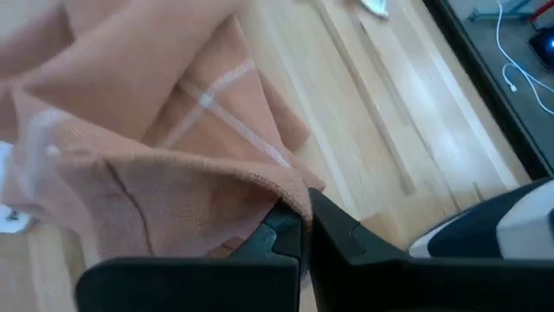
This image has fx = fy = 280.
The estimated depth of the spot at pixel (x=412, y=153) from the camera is 30.0 centimetres.
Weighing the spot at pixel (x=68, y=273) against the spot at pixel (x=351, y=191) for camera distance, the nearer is the spot at pixel (x=68, y=273).
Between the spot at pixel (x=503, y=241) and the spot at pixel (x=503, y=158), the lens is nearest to the spot at pixel (x=503, y=241).
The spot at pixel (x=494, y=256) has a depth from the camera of 16.2 centimetres.
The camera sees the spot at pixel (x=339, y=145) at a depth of 27.2 centimetres.
